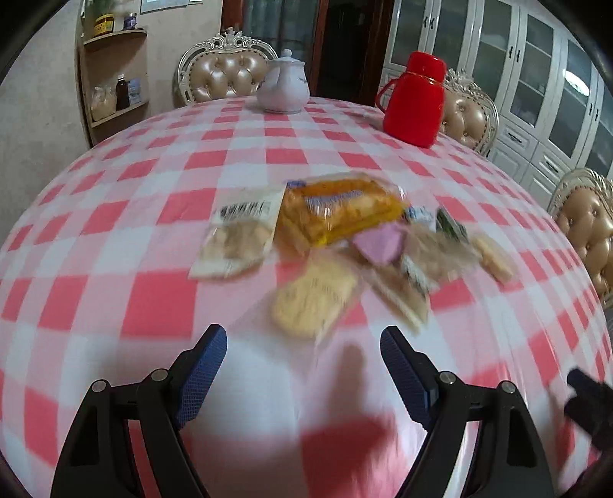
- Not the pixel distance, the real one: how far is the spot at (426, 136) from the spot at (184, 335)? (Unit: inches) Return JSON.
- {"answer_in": 21.8}
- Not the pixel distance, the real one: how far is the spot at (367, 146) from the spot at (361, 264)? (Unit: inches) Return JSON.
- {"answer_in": 11.4}
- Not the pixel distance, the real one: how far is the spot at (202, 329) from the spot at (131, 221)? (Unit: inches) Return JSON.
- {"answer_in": 5.8}
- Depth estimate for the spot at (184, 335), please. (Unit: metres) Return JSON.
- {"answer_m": 0.124}
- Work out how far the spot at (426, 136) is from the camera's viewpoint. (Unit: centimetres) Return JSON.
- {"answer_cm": 41.4}
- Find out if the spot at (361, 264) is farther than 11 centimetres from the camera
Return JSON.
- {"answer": true}
